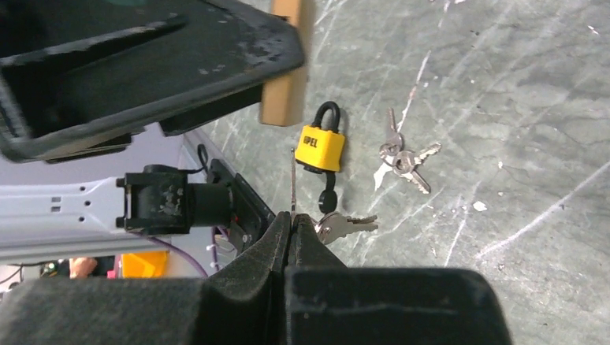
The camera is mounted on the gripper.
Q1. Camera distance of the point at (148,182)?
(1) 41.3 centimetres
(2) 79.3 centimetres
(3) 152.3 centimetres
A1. (1) 41.3 centimetres

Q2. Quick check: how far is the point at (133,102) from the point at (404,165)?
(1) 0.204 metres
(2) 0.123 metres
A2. (1) 0.204 metres

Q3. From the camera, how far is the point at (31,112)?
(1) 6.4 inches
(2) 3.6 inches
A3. (2) 3.6 inches

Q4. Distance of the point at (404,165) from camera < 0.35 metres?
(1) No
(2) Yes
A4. (2) Yes

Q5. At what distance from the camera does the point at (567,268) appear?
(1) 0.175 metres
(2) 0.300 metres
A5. (1) 0.175 metres

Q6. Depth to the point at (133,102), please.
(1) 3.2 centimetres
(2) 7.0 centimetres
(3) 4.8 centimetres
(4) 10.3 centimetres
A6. (4) 10.3 centimetres

